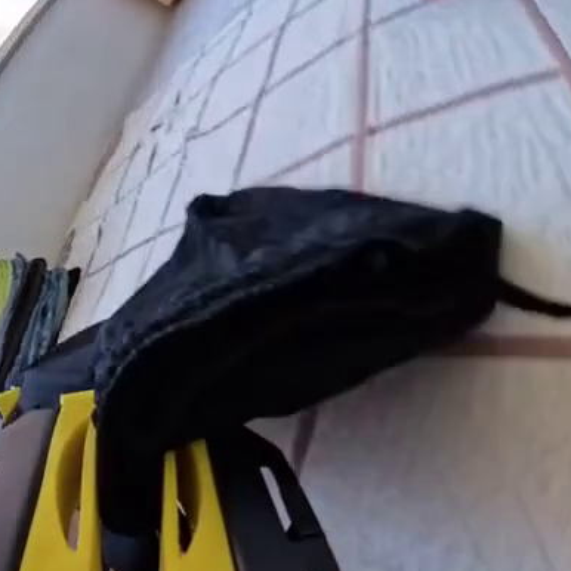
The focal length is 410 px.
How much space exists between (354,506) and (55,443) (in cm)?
19.9

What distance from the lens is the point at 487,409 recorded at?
0.202m

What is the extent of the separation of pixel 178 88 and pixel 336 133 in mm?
753

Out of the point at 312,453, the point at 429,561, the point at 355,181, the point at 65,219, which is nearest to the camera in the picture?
the point at 429,561

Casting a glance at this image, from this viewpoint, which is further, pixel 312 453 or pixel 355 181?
pixel 355 181

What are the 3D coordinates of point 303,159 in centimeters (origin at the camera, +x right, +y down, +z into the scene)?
(2.3, -12.5, 42.9)

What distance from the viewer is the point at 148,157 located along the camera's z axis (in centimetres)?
91.3

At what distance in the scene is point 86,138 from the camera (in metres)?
1.440

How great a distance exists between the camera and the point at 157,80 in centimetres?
129.5

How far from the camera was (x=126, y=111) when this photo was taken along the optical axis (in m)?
1.493

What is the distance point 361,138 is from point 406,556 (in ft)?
1.051

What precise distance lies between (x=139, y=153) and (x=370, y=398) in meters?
0.941

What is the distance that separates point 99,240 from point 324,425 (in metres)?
0.834

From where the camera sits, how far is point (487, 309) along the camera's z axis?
0.217 m

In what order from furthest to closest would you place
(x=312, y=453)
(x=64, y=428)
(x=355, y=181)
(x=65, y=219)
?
1. (x=65, y=219)
2. (x=355, y=181)
3. (x=312, y=453)
4. (x=64, y=428)

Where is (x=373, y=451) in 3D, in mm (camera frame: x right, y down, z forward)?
(55, 90, 232)

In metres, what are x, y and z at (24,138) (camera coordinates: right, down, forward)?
(-0.847, -0.601, 1.311)

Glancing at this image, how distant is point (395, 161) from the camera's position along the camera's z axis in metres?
0.333

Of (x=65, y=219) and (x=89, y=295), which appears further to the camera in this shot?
(x=65, y=219)

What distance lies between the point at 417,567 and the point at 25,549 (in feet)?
0.687

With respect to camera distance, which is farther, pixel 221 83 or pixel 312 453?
pixel 221 83

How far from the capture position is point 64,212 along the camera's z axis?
1.335 m

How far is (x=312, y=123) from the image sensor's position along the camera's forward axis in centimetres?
45.0
